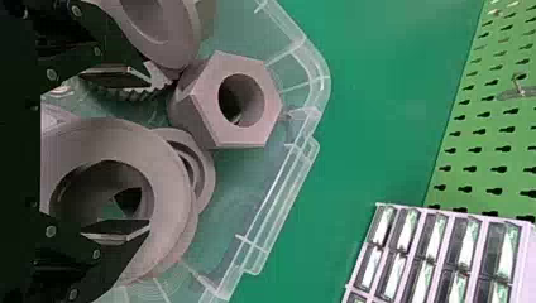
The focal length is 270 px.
Find the true width of the hexagonal gray nut at column 240, row 97. Measure in cm.
10.3

In this picture, how far from the camera is the hexagonal gray nut at column 240, row 97 in cm?
30.5

